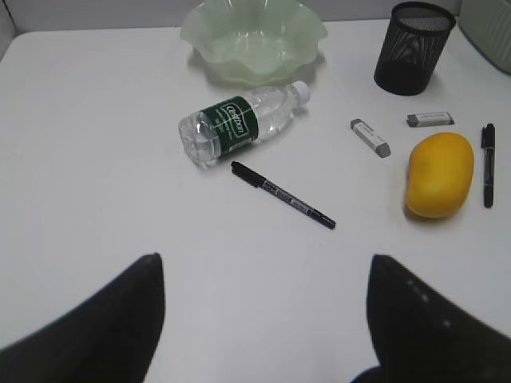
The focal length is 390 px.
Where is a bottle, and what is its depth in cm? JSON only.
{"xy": [227, 125], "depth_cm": 44.4}
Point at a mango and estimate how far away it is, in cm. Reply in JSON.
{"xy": [441, 165], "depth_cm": 40.5}
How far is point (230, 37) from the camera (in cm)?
64.2
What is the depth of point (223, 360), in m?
0.327
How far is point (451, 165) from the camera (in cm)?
40.2
